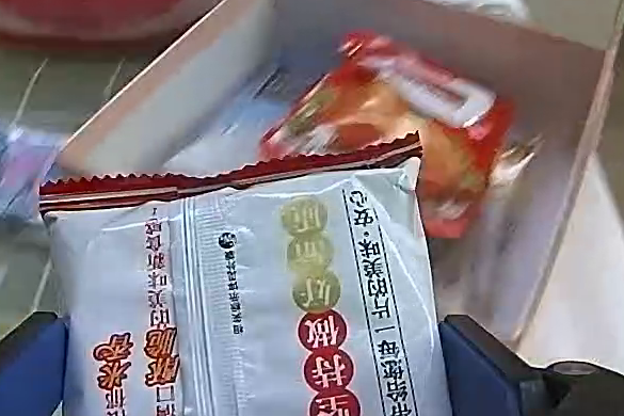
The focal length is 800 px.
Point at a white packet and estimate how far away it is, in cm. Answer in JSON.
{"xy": [252, 360], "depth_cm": 12.8}
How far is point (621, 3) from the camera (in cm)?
140.6
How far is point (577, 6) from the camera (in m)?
1.426
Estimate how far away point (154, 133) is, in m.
0.386
